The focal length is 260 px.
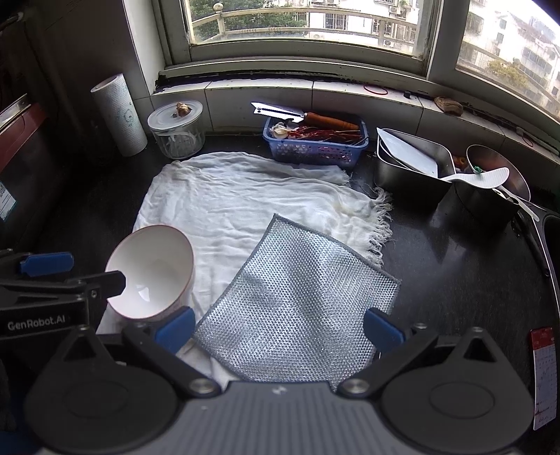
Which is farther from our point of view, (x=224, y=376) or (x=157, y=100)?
(x=157, y=100)

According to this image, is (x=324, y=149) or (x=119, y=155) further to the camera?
(x=119, y=155)

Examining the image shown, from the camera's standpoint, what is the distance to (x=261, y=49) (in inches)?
15.60

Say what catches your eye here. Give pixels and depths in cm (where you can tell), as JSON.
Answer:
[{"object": "steel tray", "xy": [413, 165], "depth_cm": 33.0}, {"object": "steel pot", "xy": [485, 204], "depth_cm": 31.3}, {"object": "silver mesh scrubbing cloth", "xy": [297, 308]}]

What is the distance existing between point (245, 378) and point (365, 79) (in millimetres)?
492

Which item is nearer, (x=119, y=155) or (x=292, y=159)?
(x=292, y=159)

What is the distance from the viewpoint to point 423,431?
36 millimetres

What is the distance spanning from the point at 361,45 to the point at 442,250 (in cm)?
39.0

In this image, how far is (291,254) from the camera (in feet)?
1.032

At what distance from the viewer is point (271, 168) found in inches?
15.51

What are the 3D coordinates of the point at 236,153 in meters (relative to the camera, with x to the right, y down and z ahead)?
(-0.078, -0.162, 0.428)

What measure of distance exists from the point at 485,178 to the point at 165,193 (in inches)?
19.30

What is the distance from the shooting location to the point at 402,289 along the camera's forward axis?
28.6 cm

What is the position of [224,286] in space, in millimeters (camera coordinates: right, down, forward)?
(-65, 47, 295)

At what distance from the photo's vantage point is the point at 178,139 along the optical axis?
0.391 metres

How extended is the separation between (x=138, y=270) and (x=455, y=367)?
30.8 centimetres

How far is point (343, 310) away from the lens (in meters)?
0.266

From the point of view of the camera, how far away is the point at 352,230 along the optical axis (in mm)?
332
